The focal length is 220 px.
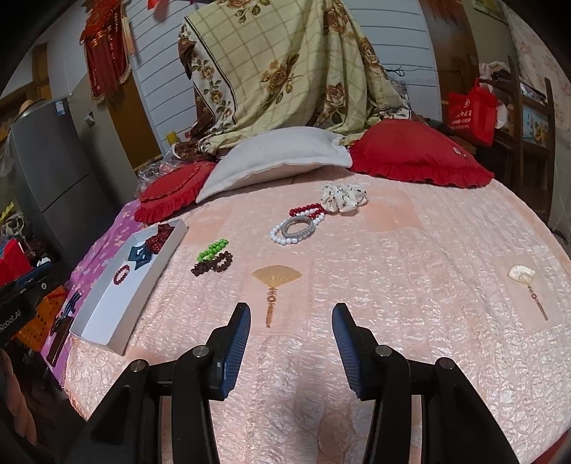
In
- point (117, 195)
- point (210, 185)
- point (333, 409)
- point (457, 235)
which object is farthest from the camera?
point (117, 195)

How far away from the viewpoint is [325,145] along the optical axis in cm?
47.7

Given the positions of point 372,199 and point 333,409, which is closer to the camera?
point 333,409

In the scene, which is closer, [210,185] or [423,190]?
[423,190]

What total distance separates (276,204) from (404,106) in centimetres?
98.1

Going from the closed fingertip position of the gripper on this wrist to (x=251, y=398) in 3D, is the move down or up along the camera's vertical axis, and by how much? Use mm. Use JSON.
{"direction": "down", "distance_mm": 112}

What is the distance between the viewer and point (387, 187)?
0.42m

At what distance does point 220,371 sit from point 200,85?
1231mm

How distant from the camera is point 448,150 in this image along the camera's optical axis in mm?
376

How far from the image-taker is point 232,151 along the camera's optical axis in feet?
1.99

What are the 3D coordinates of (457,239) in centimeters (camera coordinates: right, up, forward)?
(26.8, 2.2, 27.1)

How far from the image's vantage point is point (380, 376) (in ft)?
0.22

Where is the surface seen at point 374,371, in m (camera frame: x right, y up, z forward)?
(0.033, -0.045, 0.070)

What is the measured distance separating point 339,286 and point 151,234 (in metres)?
0.51

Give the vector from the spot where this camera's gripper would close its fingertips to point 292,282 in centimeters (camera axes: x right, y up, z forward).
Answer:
(0.6, -0.3, 17.0)

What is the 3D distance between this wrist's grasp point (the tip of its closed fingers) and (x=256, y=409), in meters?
0.13

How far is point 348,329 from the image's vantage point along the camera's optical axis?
0.10m

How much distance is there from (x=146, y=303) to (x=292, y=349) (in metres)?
0.28

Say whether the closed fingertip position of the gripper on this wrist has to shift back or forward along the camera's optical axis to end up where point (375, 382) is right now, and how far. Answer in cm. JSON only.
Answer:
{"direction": "back", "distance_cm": 6.5}

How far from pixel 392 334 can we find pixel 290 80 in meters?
1.05

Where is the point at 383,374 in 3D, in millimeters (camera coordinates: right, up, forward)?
(35, -45, 67)

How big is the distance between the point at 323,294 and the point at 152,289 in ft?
1.02

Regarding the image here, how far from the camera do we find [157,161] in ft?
3.16

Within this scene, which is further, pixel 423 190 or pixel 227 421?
pixel 423 190

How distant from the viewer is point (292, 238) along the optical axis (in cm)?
36.3

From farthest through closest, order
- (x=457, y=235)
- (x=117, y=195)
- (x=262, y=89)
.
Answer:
(x=117, y=195)
(x=262, y=89)
(x=457, y=235)

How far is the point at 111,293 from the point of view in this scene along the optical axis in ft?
1.26
